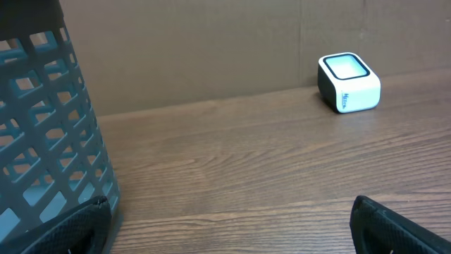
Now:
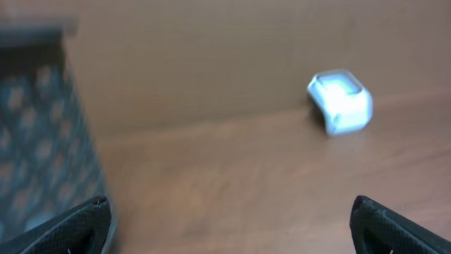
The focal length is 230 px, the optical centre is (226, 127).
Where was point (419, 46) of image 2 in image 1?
[435, 27]
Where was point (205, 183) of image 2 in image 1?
[206, 160]
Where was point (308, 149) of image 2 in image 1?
[312, 129]
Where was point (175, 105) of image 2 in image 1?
[177, 82]
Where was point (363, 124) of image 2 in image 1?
[371, 107]
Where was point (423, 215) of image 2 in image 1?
[428, 197]
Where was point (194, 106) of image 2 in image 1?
[196, 84]
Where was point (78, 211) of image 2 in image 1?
on the gripper
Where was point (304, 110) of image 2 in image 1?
[310, 89]
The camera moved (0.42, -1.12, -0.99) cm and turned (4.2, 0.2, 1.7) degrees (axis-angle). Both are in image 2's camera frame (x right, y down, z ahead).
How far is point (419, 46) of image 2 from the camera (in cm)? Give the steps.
Match in image 1: (435, 27)
Lens distortion: small
With the camera's turn undone = (435, 27) rotated by (-4.2, -0.2, -1.7) degrees = (425, 41)
Disparity in x = 425 - 419 = 6 px, too small to triangulate
Estimated depth: about 56.4 cm
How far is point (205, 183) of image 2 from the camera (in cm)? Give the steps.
Match in image 1: (206, 160)
Lens distortion: small
With the camera's turn undone = (206, 160) rotated by (-4.2, -0.2, -1.7) degrees = (206, 178)
Disparity in y = 178 - 183 = -5 px, too small to triangulate
Estimated depth: about 40.3 cm
